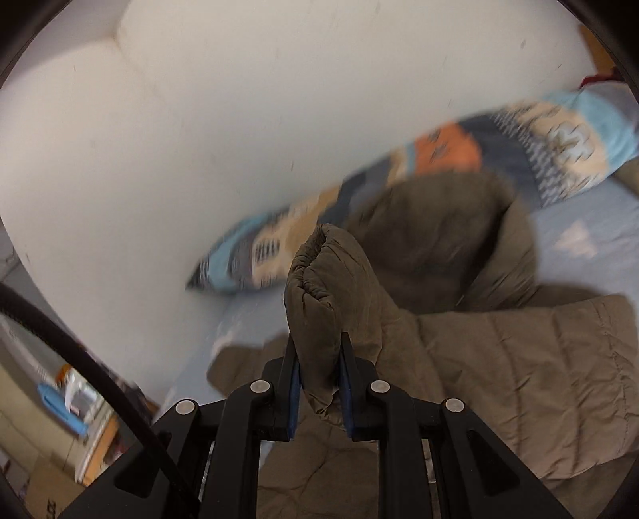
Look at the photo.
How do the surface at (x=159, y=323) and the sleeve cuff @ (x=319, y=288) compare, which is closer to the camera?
That's the sleeve cuff @ (x=319, y=288).
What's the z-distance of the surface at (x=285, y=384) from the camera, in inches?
Close to 3 in.
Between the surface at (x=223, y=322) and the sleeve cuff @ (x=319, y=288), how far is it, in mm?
About 1019 mm, straight-line.
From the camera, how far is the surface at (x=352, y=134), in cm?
Close to 83 cm.
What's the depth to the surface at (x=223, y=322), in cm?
102 cm from the camera.
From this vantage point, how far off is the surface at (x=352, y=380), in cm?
Somewhere near 8 cm.
